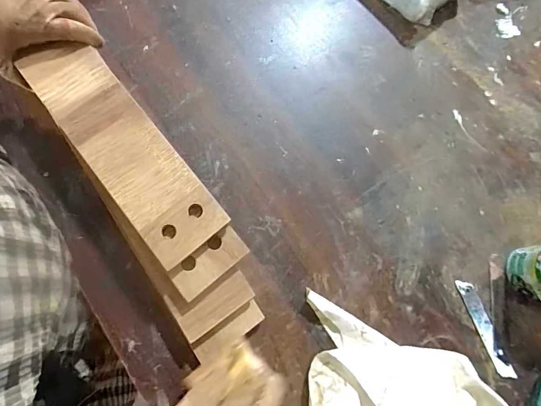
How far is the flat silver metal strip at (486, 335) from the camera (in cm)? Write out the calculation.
Endpoints: (462, 281), (509, 379)
True span ~ 11.9 cm
Span in pixels = sqrt((509 - 462)**2 + (379 - 281)**2) = 109 px
Focal length ~ 360 px
Distance = focal length * true span / span in pixels = 360 * 11.9 / 109 = 39.3 cm
